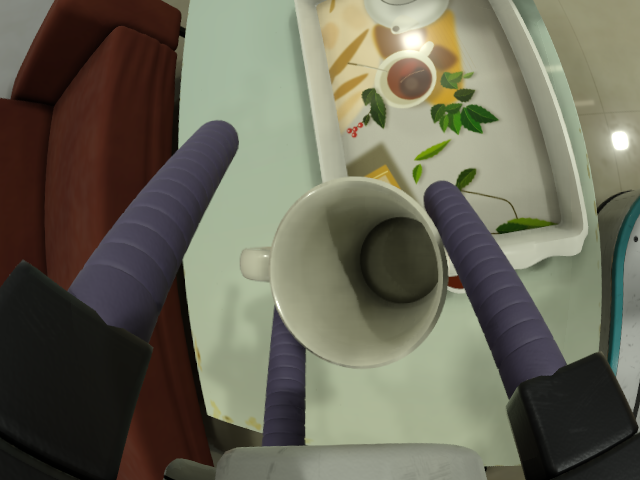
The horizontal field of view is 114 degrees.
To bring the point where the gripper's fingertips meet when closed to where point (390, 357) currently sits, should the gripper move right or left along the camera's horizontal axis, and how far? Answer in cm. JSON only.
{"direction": "right", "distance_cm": 2.9}

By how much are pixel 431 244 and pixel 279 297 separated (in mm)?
103

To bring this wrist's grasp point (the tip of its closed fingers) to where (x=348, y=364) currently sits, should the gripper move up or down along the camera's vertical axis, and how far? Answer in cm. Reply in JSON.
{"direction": "down", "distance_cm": 6.2}

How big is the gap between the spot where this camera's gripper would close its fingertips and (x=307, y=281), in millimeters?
40

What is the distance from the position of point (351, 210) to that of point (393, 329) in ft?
0.213

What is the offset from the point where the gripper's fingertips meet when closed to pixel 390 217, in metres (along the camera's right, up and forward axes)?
(0.046, 0.004, 0.062)

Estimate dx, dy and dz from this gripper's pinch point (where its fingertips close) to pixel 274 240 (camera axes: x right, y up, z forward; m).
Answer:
(-0.020, -0.011, 0.002)

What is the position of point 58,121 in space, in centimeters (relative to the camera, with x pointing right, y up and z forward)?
(-88.9, 40.3, 78.3)

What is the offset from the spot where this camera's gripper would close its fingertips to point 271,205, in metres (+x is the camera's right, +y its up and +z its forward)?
(-0.055, 0.029, 0.228)

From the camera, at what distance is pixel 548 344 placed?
0.194 feet

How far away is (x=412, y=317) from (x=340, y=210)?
6.7 centimetres

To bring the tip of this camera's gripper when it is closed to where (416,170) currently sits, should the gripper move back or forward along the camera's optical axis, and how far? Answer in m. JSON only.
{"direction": "forward", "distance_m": 0.146}

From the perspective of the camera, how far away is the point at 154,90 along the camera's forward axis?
0.714 m

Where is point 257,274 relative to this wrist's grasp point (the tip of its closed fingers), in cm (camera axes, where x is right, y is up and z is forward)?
(-3.0, -2.8, 1.7)

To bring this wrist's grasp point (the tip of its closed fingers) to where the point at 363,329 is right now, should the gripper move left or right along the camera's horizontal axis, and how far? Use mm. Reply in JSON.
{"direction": "right", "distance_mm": 23}

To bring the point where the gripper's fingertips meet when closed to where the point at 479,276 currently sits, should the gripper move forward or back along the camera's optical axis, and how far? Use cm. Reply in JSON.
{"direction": "back", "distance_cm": 5.7}

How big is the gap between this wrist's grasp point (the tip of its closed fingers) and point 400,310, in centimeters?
8.7

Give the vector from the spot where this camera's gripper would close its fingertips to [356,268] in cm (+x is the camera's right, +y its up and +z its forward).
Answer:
(2.5, -3.0, 7.0)

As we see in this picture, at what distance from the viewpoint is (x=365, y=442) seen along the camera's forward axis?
0.316 metres

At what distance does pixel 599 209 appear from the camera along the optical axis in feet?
1.435
